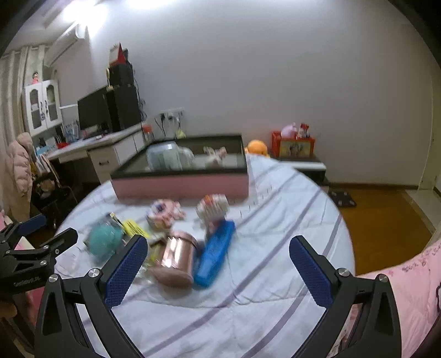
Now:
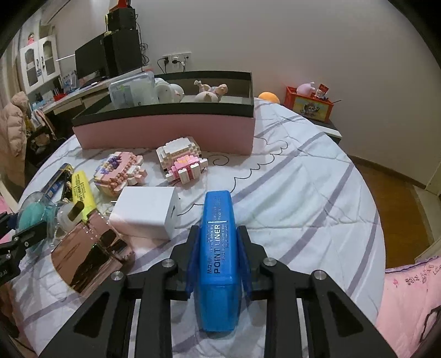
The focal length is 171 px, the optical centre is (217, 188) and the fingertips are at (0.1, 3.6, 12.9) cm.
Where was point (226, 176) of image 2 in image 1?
[235, 211]
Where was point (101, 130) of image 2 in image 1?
[139, 185]
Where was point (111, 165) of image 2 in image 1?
[157, 209]
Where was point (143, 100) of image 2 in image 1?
[172, 164]
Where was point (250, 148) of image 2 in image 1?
[247, 193]
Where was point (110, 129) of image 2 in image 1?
[148, 184]
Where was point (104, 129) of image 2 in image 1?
[142, 184]
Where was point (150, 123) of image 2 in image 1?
[180, 181]
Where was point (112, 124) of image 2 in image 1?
[149, 181]
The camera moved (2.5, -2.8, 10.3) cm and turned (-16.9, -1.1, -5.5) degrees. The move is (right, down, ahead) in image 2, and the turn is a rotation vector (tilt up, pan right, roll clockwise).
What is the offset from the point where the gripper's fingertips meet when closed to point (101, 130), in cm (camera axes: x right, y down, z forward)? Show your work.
Match in image 1: (139, 185)
Lens distortion: too large to triangulate
Estimated depth ≈ 18.8 cm
Right of the camera ≈ -16.3 cm
Down from the camera ≈ -8.2 cm
Offset = (right, down, depth) − fingertips = (-16.3, -8.2, 18.8) − (0.1, 3.6, 12.9) = (-16.4, -11.8, 5.9) cm
Between the fingers? no
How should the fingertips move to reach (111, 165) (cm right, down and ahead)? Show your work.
Match in image 1: (157, 209)
Lens distortion: too large to triangulate
Estimated depth ≈ 15.1 cm
Right of the camera ≈ -10.9 cm
Down from the camera ≈ -2.4 cm
Offset = (right, down, depth) − fingertips = (-10.9, -2.4, 15.1) − (0.1, 3.6, 12.9) = (-11.0, -6.0, 2.2) cm
Between the fingers? no
